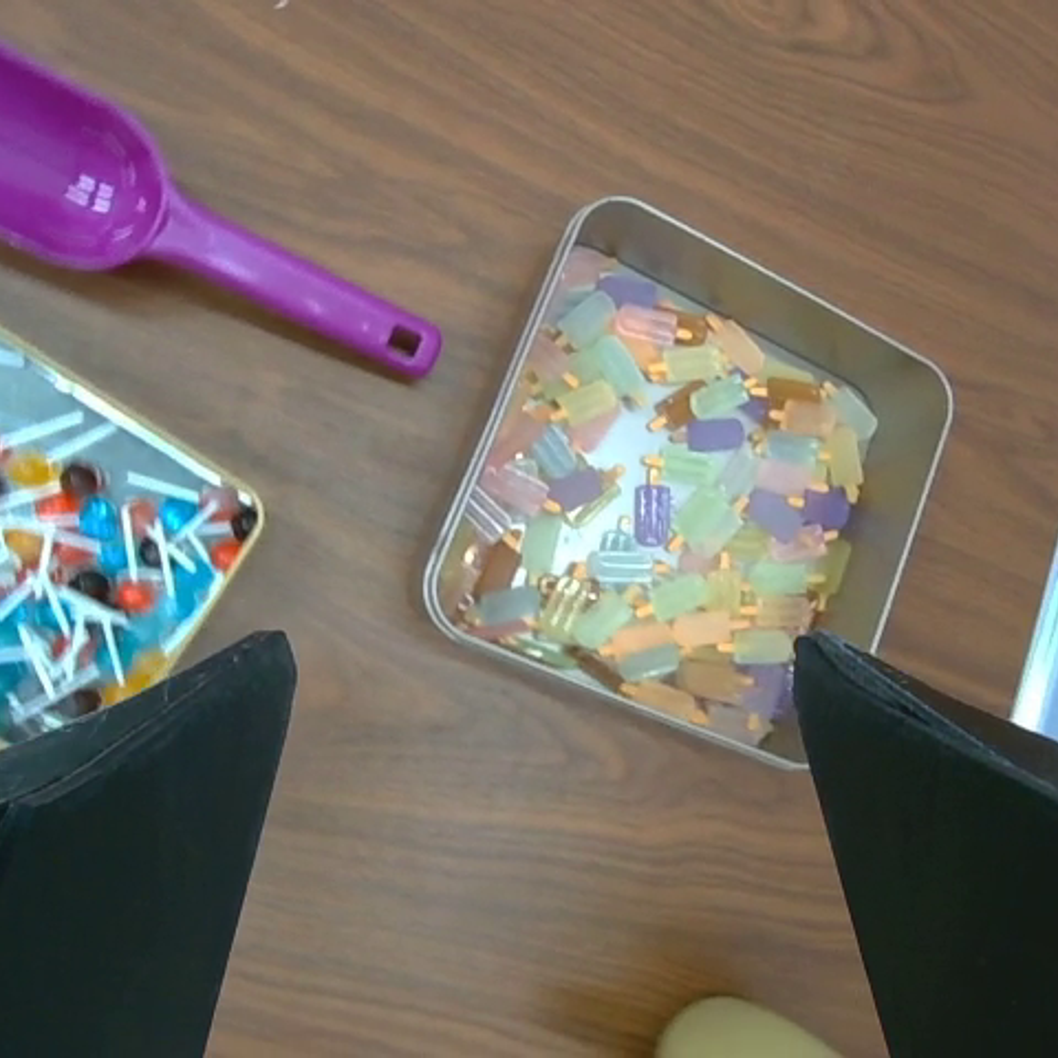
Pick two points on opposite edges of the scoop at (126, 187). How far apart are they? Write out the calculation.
Actual span: about 5.2 cm
Endpoints: (82, 270), (152, 140)
Span in the image = sqrt((152 - 82)^2 + (270 - 140)^2) = 148 px
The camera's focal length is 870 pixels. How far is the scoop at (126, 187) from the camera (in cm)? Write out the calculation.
Distance from the camera = focal length * actual span / span in the image = 870 * 5.2 / 148 = 30.6 cm
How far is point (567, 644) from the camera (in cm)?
37.8
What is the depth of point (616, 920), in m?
0.385
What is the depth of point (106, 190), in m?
0.322
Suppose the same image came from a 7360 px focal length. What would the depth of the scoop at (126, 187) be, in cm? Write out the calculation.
Distance from the camera = focal length * actual span / span in the image = 7360 * 5.2 / 148 = 258.6 cm
